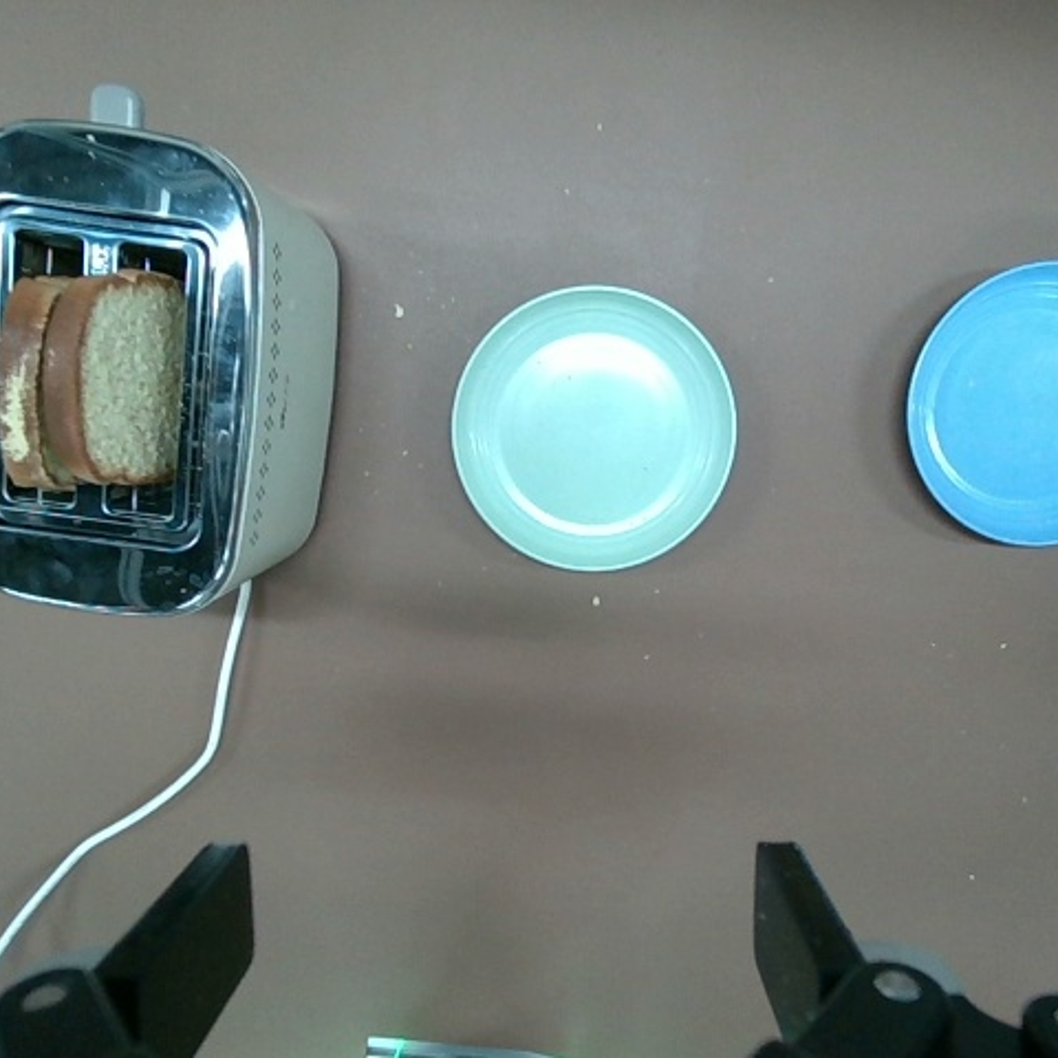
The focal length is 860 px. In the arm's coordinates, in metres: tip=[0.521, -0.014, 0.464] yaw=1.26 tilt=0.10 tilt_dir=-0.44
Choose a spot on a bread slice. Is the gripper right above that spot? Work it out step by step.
Bread slice: at (115, 342)
Going straight down, the gripper lands at: (554, 504)
Error right in the image ≈ -0.207 m
Error up in the image ≈ 0.112 m
Image right, in the arm's axes = (cos(yaw), sin(yaw)) = (cos(1.26), sin(1.26)) = (0.306, 0.952)
Image up, in the arm's axes = (-sin(yaw), cos(yaw)) = (-0.952, 0.306)
Move = error right × image right + error up × image up = -0.207 × (0.306, 0.952) + 0.112 × (-0.952, 0.306) = (-0.170, -0.163) m
Target = tip + move = (0.521, -0.014) + (-0.170, -0.163) = (0.351, -0.177) m
Length of the move = √((-0.170)² + (-0.163)²) = 0.236 m
Lined up (within 0.02 m)? 0.236 ≥ 0.02, so no
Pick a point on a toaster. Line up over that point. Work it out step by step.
Toaster: at (100, 197)
Going straight down, the gripper lands at: (554, 504)
Error right in the image ≈ -0.218 m
Error up in the image ≈ 0.183 m
Image right, in the arm's axes = (cos(yaw), sin(yaw)) = (cos(1.26), sin(1.26)) = (0.306, 0.952)
Image up, in the arm's axes = (-sin(yaw), cos(yaw)) = (-0.952, 0.306)
Move = error right × image right + error up × image up = -0.218 × (0.306, 0.952) + 0.183 × (-0.952, 0.306) = (-0.241, -0.152) m
Target = tip + move = (0.521, -0.014) + (-0.241, -0.152) = (0.280, -0.166) m
Length of the move = √((-0.241)² + (-0.152)²) = 0.285 m
Lined up already (within 0.02 m)? 0.285 ≥ 0.02, so no
